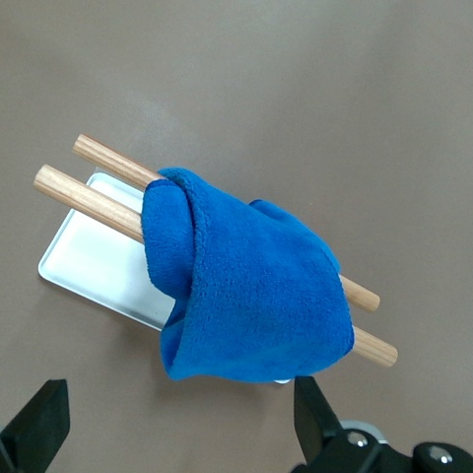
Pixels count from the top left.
What's the straight-line gap from fingertip to the towel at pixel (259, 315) (centimeters)?
Answer:
Approximately 6.6 centimetres.
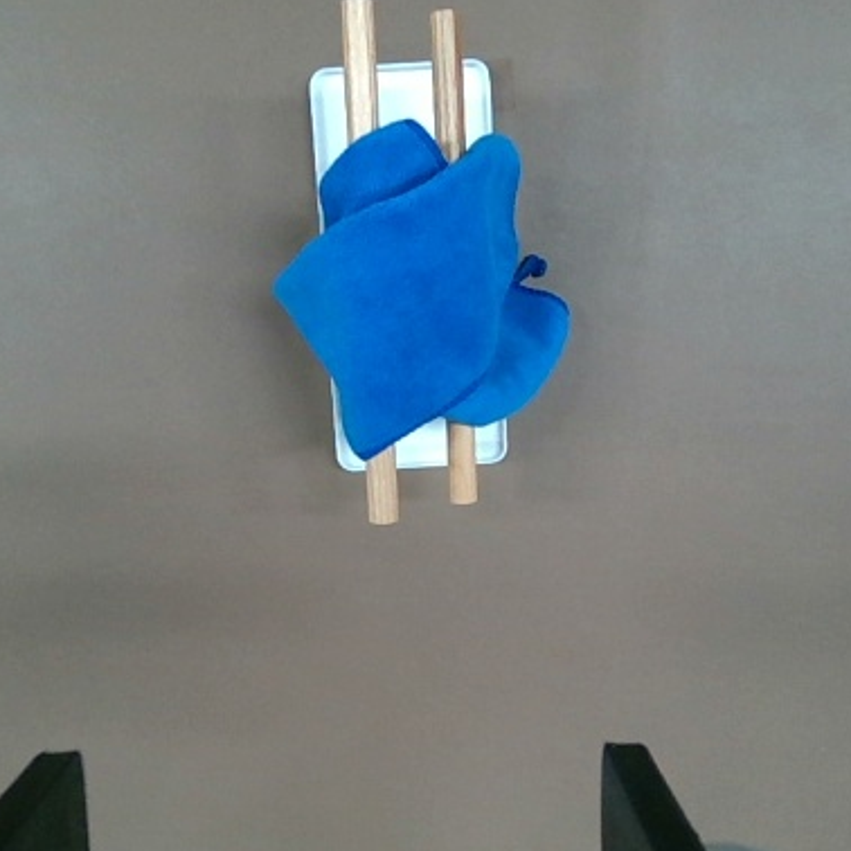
What's the straight-line gap from fingertip to the towel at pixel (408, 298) (centimeters)?
Answer:
Approximately 26.6 centimetres.
